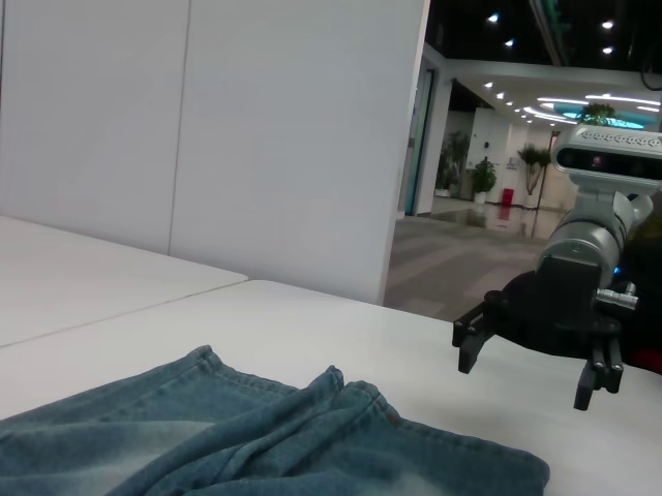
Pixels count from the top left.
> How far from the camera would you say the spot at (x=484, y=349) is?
approximately 77.6 cm
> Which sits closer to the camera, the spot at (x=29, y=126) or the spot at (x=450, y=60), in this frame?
the spot at (x=29, y=126)
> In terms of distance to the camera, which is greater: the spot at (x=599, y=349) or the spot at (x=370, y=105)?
the spot at (x=370, y=105)
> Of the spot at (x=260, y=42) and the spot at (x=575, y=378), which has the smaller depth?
the spot at (x=575, y=378)
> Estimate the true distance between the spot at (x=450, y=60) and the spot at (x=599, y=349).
approximately 623.6 cm
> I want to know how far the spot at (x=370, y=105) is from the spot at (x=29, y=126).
approximately 66.0 cm
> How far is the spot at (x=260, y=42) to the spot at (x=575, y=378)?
approximately 66.4 cm
